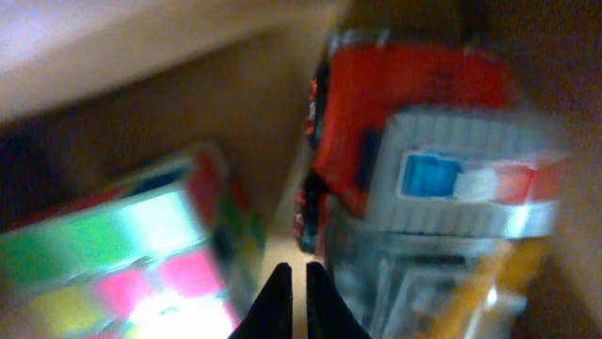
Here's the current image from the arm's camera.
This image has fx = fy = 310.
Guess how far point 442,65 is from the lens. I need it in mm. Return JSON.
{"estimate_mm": 76}

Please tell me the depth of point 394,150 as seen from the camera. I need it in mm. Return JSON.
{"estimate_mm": 63}

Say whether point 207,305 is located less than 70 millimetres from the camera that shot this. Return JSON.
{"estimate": false}

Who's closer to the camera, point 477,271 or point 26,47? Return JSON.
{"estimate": "point 477,271"}

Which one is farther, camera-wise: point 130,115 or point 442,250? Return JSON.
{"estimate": "point 130,115"}

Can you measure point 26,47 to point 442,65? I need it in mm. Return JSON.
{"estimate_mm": 151}

